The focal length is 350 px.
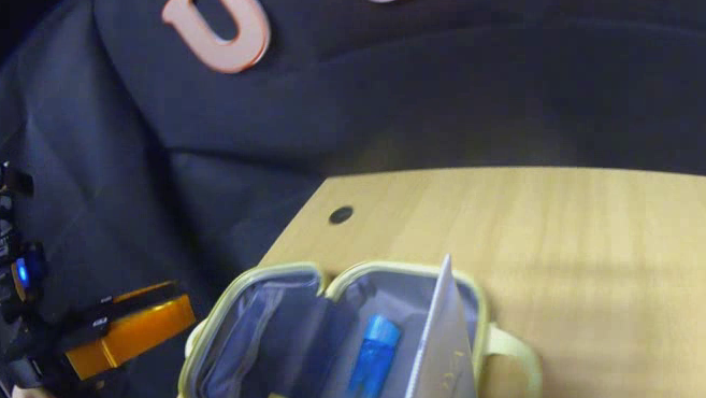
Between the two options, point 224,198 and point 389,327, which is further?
point 224,198

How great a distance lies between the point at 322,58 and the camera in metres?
0.542

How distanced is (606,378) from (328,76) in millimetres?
631

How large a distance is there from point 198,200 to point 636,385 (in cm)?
101.7

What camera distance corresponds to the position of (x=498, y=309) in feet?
1.220

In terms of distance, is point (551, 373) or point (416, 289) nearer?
point (551, 373)

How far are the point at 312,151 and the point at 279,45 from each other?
0.287 metres

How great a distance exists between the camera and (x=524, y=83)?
0.422 m

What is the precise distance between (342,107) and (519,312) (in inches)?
19.12

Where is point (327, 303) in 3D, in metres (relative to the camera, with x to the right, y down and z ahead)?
(-0.036, 0.146, 0.415)

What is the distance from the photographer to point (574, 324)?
30.2cm

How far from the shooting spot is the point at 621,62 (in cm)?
31.5

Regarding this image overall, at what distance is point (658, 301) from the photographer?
26.2 cm

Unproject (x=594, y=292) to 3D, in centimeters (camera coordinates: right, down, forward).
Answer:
(28.2, 11.5, 32.0)

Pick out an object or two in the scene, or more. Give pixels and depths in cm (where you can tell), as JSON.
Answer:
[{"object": "worktop", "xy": [665, 327], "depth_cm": 23.3}, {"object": "white-and-blue tube", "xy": [440, 379]}]

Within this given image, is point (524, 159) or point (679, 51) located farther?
point (524, 159)

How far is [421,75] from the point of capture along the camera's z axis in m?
0.494

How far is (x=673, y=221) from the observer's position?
1.084 feet
